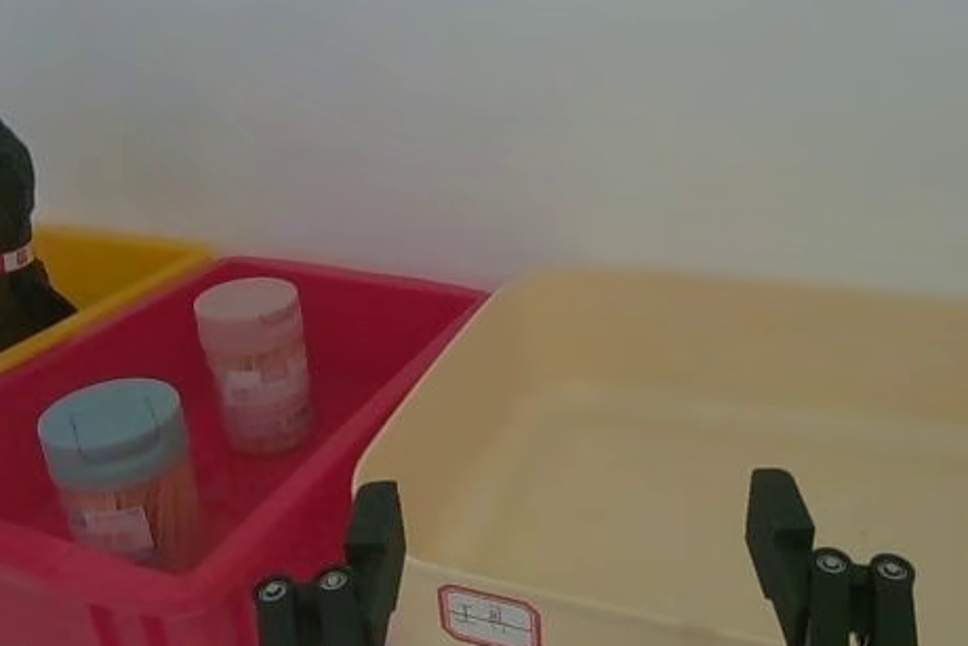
**What's the range from the camera to the yellow bin at (102,270)? Tell me briefly.**
The yellow bin at (102,270) sits about 21.0 in away.

**What's the actual width across the pink-lidded jar at (251,325)? Tell me briefly.**
Maybe 1.8 in.

**Check the length of the pink-lidded jar at (251,325). Tell me briefly.**
It comes to about 3.5 in.

